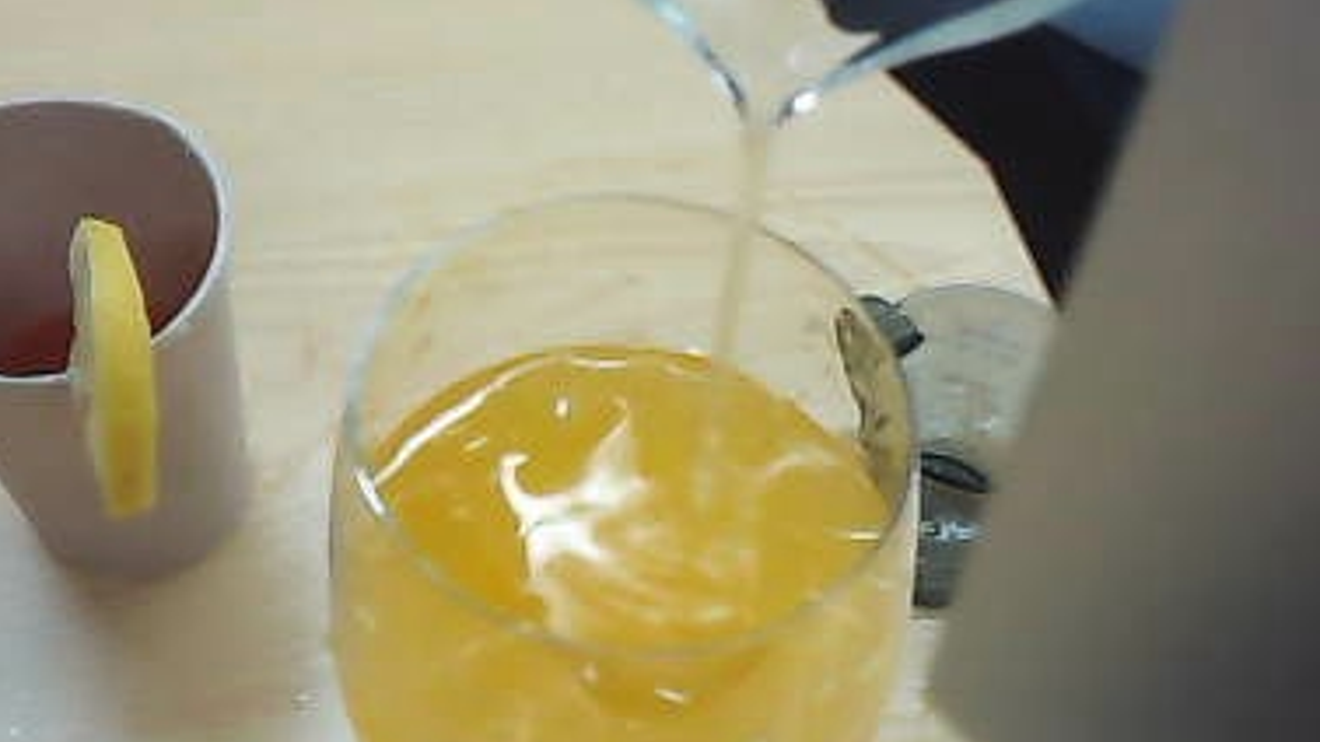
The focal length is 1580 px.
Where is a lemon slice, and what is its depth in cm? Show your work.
Position in the image: (113, 358)
Edge pixels: (113, 225), (113, 516)
Size in the image = 516 − 225 = 291 px
True size ≈ 5.2 cm
Depth = focal length × true size / size in the image = 1580 × 5.2 / 291 = 28.2 cm
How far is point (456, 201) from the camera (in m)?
0.452
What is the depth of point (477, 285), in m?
0.198
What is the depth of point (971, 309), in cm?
37.7
